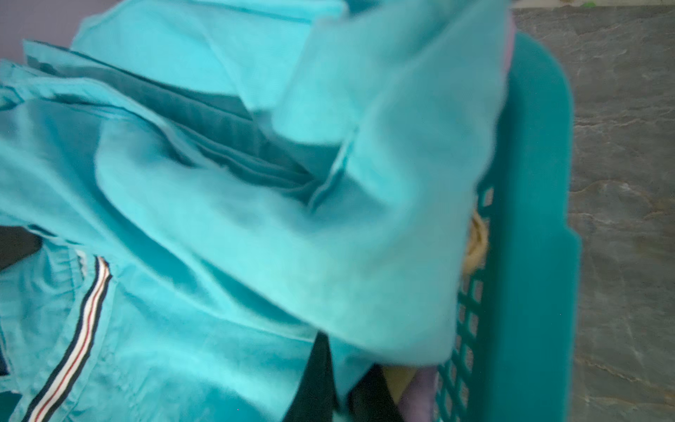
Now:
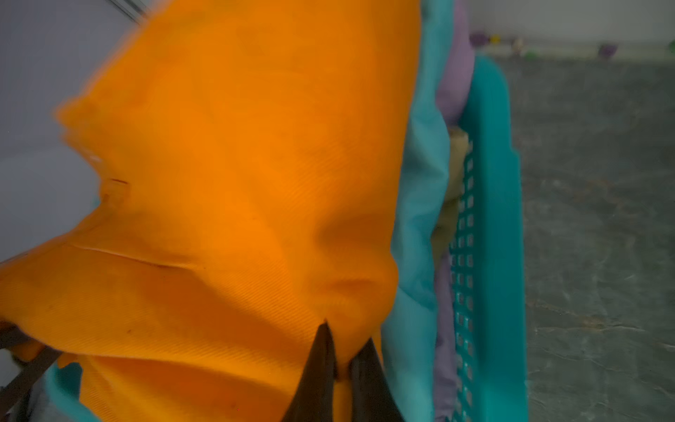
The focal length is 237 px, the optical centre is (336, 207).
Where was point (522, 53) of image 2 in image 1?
[576, 3]
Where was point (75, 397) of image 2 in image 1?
out of view
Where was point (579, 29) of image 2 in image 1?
out of view
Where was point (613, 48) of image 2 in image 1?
out of view
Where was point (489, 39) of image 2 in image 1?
out of view
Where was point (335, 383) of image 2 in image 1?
on the gripper
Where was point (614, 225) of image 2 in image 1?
out of view
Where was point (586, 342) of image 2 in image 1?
out of view
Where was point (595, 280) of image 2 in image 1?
out of view
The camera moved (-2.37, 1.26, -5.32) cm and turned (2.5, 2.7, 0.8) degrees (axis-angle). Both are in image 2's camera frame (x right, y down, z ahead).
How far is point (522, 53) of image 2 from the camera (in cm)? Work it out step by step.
Same point in image 1: (576, 3)
Lens distortion: small, but non-square pixels can throw off triangulation
Depth: about 23.5 cm
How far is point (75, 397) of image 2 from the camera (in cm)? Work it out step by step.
Same point in image 1: out of view, so can't triangulate
Depth: about 15.7 cm
